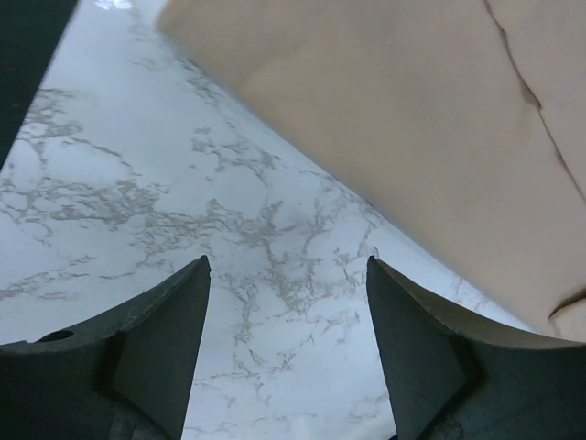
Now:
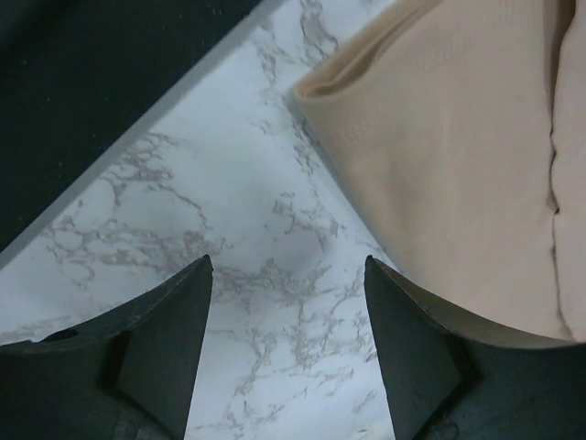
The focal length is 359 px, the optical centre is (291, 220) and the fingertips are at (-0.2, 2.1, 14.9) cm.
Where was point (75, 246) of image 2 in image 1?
[24, 205]
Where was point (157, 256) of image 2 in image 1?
[99, 206]
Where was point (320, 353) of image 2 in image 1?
[310, 296]
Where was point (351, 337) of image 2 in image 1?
[338, 277]
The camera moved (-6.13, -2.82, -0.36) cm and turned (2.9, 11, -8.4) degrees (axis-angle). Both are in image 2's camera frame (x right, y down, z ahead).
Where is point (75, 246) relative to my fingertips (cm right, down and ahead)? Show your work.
In image 1: (24, 205)
Lens distortion: small
Without the rotation = (24, 205) rotated by (-2.9, -11, 8.4) degrees = (-96, 170)
Shift in x = -96 - 75 = -171 px
Pixels from centre = -96 - 291 = -387 px
Depth = (focal length × move right - pixels from centre × move ahead) / shift = (359 × (-6.13) - (-387) × (-0.36)) / (-171) = (-2200.67 - 139.32) / (-171) = -2339.99 / (-171) = 13.7 cm
Right of the camera = (x - centre x) × depth / focal length = (75 - 291) × 13.7 / 359 = -8.2 cm
Down from the camera = (y - centre y) × depth / focal length = (246 - 220) × 13.7 / 359 = 1.0 cm
From the fingertips = (right, down, depth) - fingertips = (-8.2, 1.0, 13.7) - (-0.2, 2.1, 14.9) = (-8.0, -1.1, -1.2) cm
Would closing now pinch that exact spot? no
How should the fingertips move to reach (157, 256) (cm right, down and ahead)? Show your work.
In image 1: (99, 206)
Lens distortion: small
Without the rotation = (99, 206) rotated by (-2.9, -11, 8.4) degrees = (3, 186)
Shift in x = 3 - 157 = -154 px
Pixels from centre = 3 - 291 = -288 px
Depth = (focal length × move right - pixels from centre × move ahead) / shift = (359 × (-6.13) - (-288) × (-0.36)) / (-154) = (-2200.67 - 103.68) / (-154) = -2304.35 / (-154) = 15.0 cm
Right of the camera = (x - centre x) × depth / focal length = (157 - 291) × 15.0 / 359 = -5.6 cm
Down from the camera = (y - centre y) × depth / focal length = (256 - 220) × 15.0 / 359 = 1.5 cm
From the fingertips = (right, down, depth) - fingertips = (-5.6, 1.5, 15.0) - (-0.2, 2.1, 14.9) = (-5.4, -0.6, 0.1) cm
Would closing now pinch that exact spot? no
